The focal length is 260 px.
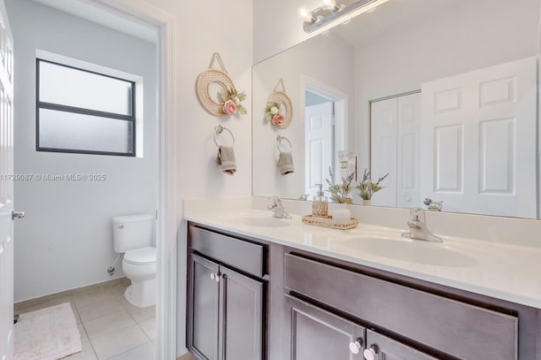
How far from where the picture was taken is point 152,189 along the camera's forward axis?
286 centimetres

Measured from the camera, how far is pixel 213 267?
1.33 meters

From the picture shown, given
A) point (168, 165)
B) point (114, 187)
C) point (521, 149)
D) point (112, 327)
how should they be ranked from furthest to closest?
point (114, 187) > point (112, 327) > point (168, 165) > point (521, 149)

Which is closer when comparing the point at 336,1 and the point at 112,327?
the point at 336,1

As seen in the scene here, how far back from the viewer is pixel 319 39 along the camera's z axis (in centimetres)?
157

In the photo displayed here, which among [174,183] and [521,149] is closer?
[521,149]

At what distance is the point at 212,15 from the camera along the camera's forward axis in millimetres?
1718

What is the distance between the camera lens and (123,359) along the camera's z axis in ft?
5.27

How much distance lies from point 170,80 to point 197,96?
0.18 meters

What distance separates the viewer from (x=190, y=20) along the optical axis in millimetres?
1607

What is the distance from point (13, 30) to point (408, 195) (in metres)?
3.04

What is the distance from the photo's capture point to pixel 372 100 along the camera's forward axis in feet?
4.45

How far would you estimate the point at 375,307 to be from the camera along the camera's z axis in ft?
2.44

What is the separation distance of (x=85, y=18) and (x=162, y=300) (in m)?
2.53

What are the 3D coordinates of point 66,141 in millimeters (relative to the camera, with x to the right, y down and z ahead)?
(-1864, -350, 2422)

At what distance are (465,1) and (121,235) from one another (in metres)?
2.92

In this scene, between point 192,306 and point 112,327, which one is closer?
point 192,306

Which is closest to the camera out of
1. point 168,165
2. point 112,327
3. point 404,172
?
point 404,172

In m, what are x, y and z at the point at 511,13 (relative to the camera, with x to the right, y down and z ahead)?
(0.90, -0.62, 0.95)

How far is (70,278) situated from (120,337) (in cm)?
98

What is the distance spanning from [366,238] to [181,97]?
1282 mm

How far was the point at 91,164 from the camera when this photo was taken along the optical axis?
8.01 feet

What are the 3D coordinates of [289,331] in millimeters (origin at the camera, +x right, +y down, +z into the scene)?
(73, 564, 976)
